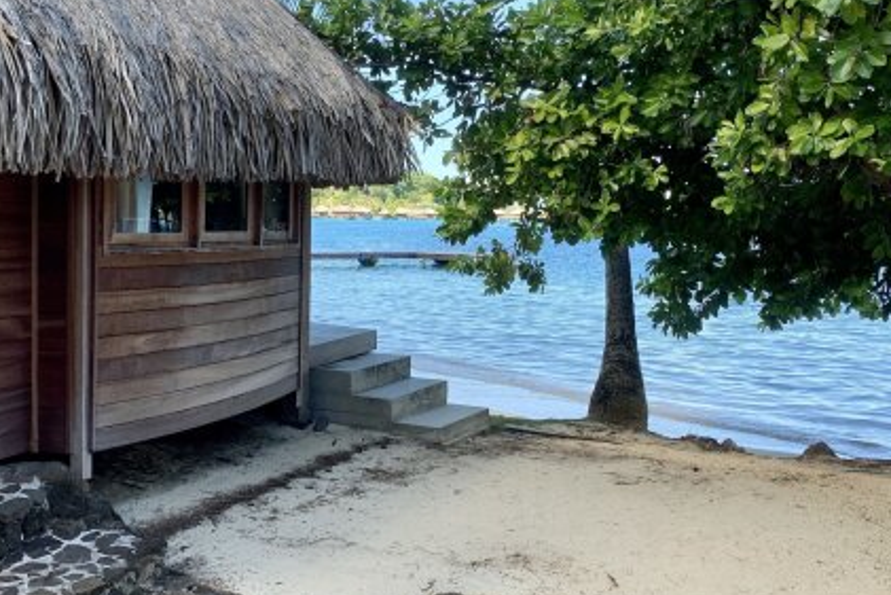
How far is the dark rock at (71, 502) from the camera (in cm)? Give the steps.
Endpoints: (46, 498), (91, 498)
Actual size: about 21.1 cm
Size in pixels = 91 - 46 = 45 px
Focal length: about 940 px
Distance from the camera = focal length * actual size / size in pixels = 940 * 21.1 / 45 = 440.8 cm
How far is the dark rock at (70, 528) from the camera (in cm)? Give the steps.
Endpoints: (47, 532), (94, 524)
Actual size: about 21.4 cm
Size in pixels = sqrt((94 - 47)^2 + (532 - 524)^2) = 48 px
Distance from the camera = focal length * actual size / size in pixels = 940 * 21.4 / 48 = 419.1 cm
